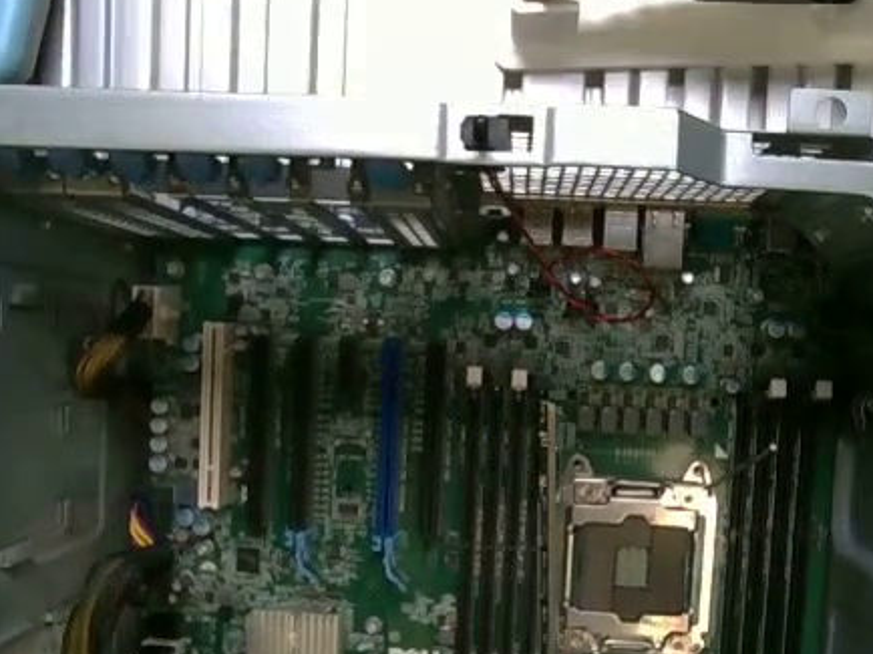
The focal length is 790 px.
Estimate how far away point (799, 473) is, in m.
0.368
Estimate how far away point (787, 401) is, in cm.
36.2
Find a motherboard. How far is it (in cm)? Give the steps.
Pixel: (443, 471)
Edges: (172, 536), (829, 493)
Apparent span = sqrt((829 - 172)**2 + (536 - 493)**2) = 658 px
True span ~ 30.8 cm
Distance = focal length * true span / apparent span = 790 * 30.8 / 658 = 37.0 cm
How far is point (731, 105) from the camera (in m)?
0.382
